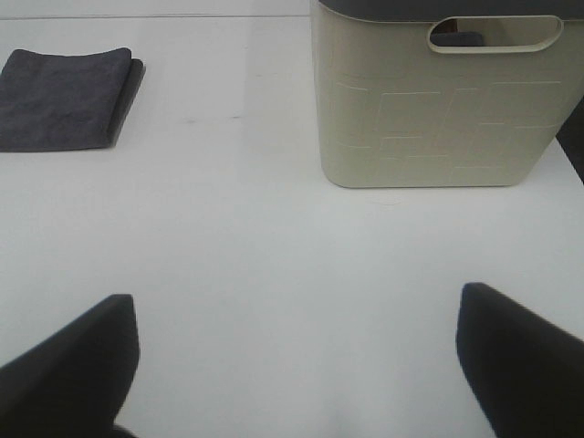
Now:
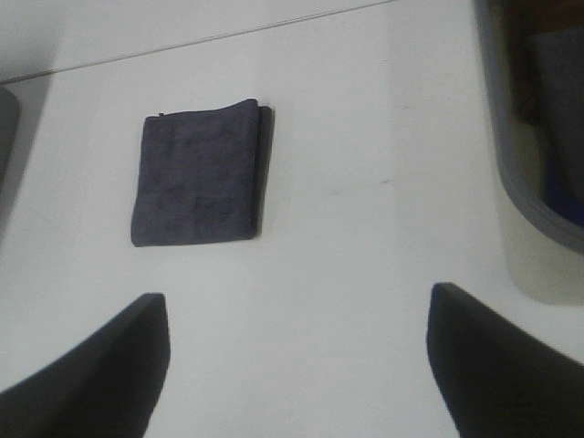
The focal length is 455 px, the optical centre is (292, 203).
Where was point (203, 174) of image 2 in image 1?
[65, 94]
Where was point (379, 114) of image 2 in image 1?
[236, 77]
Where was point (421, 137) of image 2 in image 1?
[267, 93]
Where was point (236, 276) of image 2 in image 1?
[82, 176]
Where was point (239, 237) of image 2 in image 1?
[93, 144]
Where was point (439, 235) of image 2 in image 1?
[274, 152]
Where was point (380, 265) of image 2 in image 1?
[223, 169]
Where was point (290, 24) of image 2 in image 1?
[170, 17]
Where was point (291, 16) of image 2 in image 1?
[171, 13]
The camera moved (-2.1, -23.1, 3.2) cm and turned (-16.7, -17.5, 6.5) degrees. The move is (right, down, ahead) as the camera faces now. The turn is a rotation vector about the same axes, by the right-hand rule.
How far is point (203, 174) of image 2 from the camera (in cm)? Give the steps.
Same point in image 1: (65, 94)
Lens distortion: small
Corrected for the turn = (65, 94) rotated by (16.7, 17.5, -6.5) degrees = (188, -21)
Disparity in y = -21 - 174 = -195 px
Pixels from centre = -21 - 203 = -224 px
Depth = (focal length × move down - pixels from centre × move ahead) / disparity = (455 × (-23.1) - (-224) × 3.2) / (-195) = (-10510.5 - (-716.8)) / (-195) = -9793.7 / (-195) = 50.2 cm
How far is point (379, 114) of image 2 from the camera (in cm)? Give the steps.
Same point in image 1: (236, 77)
Lens distortion: small
Corrected for the turn = (236, 77) rotated by (16.7, 17.5, -6.5) degrees = (354, -85)
Disparity in y = -85 - 114 = -199 px
Pixels from centre = -85 - 203 = -288 px
Depth = (focal length × move down - pixels from centre × move ahead) / disparity = (455 × (-23.1) - (-288) × 3.2) / (-199) = (-10510.5 - (-921.6)) / (-199) = -9588.9 / (-199) = 48.2 cm
